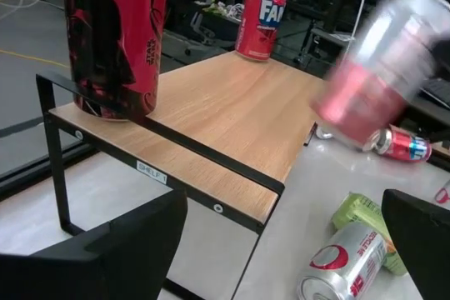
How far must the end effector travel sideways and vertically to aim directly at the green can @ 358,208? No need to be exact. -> Roughly 13cm to the right and 15cm down.
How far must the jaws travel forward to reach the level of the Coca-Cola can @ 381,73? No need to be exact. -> Approximately 11cm.
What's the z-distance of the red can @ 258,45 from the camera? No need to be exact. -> Roughly 47cm from the viewpoint.
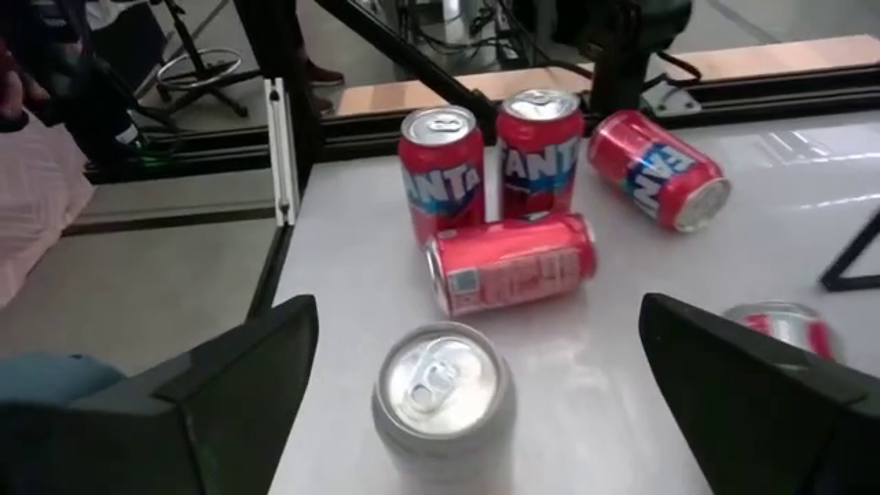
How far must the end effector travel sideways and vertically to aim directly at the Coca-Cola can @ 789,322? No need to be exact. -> Roughly 19cm to the right and 7cm down.
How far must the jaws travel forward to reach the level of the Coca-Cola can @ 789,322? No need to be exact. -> Approximately 12cm.
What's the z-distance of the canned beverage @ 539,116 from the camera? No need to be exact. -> Roughly 32cm from the viewpoint.
